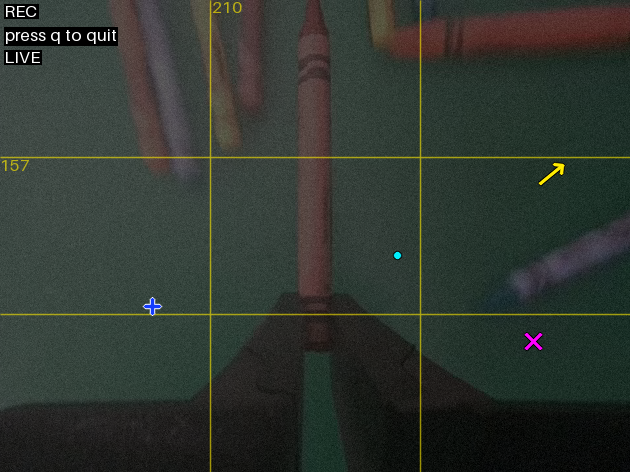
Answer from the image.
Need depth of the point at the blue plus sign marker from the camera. Approximately 5.8 in.
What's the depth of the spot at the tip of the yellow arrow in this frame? Approximately 5.9 in.
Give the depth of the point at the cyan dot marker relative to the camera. Approximately 5.8 in.
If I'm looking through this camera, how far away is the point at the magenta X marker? Approximately 5.6 in.
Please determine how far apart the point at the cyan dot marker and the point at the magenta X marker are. Approximately 2.0 in.
